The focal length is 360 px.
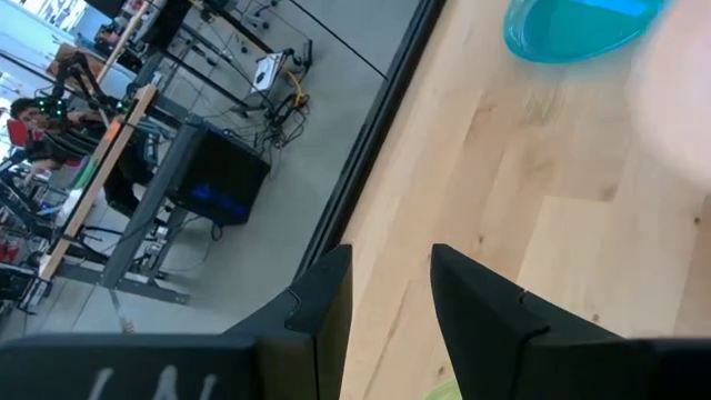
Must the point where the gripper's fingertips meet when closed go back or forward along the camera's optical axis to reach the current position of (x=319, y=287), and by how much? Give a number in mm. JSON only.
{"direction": "back", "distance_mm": 34}

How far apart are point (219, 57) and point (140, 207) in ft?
6.579

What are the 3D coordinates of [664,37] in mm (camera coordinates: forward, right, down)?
(274, 236, -128)

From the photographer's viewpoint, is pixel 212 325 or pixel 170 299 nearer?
pixel 212 325

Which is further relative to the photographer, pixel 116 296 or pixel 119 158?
pixel 116 296

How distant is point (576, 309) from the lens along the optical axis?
23.9cm

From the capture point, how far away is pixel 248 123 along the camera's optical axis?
305.8 cm

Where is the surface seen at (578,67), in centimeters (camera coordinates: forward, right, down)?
(31.3, 19.3, -12.0)

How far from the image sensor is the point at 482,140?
348mm

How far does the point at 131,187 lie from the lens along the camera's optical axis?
2.334 m

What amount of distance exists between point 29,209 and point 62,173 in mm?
297

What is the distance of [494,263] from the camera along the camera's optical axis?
11.40 inches

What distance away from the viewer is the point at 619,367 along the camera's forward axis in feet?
0.130

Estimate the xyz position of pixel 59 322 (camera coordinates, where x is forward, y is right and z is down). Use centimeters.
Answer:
(446.5, -375.2, 148.8)

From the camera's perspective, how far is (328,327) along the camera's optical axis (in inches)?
2.60

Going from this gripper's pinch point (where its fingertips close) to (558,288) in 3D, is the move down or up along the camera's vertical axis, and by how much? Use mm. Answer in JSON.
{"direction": "down", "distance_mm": 40}

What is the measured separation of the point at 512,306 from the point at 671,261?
0.721ft

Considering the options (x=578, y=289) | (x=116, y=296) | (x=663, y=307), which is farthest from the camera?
(x=116, y=296)

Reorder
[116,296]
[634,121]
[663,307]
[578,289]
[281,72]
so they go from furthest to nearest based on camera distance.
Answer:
[116,296] > [281,72] > [634,121] > [578,289] > [663,307]

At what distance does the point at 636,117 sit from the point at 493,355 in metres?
0.282

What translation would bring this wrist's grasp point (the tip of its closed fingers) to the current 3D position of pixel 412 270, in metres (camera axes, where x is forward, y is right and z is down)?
(0.230, 0.041, 0.044)

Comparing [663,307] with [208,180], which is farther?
[208,180]

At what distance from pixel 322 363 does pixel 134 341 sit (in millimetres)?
36

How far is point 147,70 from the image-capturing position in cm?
258.9

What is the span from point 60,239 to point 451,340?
2.587 meters

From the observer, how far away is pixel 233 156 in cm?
235.0

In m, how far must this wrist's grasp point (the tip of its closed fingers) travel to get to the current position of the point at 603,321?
0.195
